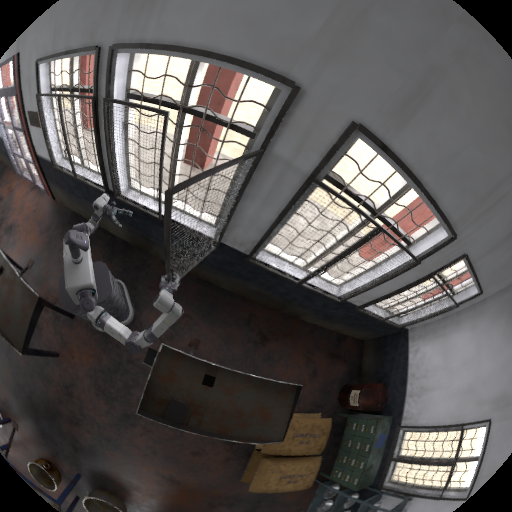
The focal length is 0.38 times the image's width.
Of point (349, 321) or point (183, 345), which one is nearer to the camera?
point (183, 345)

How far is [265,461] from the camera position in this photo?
3.819ft

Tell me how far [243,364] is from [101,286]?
5.440 feet

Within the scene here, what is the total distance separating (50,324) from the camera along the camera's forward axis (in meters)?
1.20

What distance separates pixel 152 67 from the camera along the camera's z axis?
19.797 ft

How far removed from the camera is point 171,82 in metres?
5.25

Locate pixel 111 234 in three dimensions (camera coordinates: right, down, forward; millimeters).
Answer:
(-1850, -275, 2008)

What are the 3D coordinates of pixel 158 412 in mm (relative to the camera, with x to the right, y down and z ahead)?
(-690, 1107, 939)

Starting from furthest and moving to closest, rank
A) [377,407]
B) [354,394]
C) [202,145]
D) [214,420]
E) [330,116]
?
1. [202,145]
2. [354,394]
3. [377,407]
4. [214,420]
5. [330,116]

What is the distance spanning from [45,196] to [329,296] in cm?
428.0

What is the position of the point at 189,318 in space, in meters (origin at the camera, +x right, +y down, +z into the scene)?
(-0.735, 0.690, 1.991)

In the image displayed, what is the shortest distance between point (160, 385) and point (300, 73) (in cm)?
191.8

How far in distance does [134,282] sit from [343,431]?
140.49 inches

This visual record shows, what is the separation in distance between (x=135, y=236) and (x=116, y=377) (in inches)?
61.44

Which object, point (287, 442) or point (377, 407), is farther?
point (377, 407)

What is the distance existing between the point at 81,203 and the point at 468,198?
3.53 m

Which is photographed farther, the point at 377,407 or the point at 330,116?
the point at 377,407

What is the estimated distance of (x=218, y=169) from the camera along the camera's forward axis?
634 mm

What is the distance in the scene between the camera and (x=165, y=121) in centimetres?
75.7

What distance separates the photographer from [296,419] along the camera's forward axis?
1472mm

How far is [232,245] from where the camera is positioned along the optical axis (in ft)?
5.10

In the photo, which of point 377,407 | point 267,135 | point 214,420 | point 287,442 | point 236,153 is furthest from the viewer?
point 236,153

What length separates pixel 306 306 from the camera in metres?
2.14
